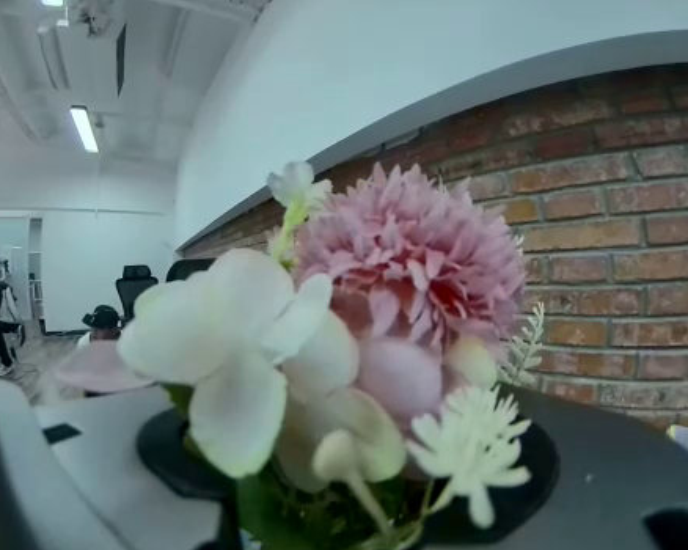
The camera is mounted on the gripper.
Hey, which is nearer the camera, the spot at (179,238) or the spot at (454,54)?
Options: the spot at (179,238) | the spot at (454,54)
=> the spot at (454,54)
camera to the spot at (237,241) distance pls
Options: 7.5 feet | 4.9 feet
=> 4.9 feet
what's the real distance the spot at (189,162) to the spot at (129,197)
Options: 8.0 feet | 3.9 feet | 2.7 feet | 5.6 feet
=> 5.6 feet
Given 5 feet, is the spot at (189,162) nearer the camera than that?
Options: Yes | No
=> No
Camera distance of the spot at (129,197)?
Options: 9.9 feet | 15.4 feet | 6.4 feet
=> 9.9 feet
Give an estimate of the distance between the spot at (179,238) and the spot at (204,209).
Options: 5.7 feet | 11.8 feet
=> 5.7 feet
